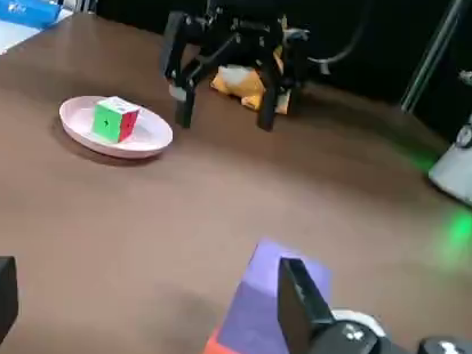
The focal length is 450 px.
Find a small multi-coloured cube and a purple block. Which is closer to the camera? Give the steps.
Small multi-coloured cube: at (116, 114), depth ≈ 66.5 cm
Purple block: at (249, 331), depth ≈ 31.1 cm
Compare the depths: 31.1 < 66.5
Closer to the camera: purple block
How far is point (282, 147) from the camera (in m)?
0.875
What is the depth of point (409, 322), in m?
0.497
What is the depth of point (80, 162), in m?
0.611
